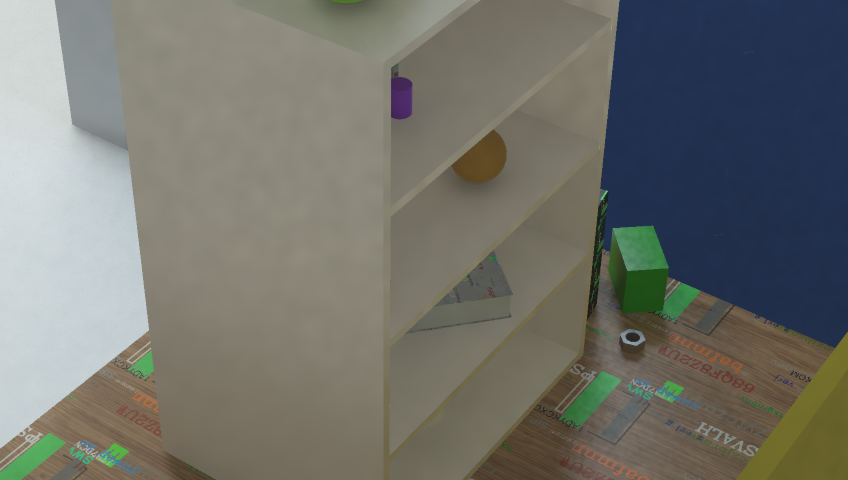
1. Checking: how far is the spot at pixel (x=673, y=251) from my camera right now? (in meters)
2.47 m
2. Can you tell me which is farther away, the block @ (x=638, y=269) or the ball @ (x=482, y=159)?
the block
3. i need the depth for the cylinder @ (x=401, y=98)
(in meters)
1.46 m
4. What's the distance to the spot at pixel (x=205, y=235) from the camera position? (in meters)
1.52 m
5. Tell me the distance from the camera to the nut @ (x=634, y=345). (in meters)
1.89 m
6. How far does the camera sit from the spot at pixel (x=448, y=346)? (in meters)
1.67 m
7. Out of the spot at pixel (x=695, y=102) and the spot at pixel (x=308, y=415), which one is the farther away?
the spot at pixel (x=695, y=102)
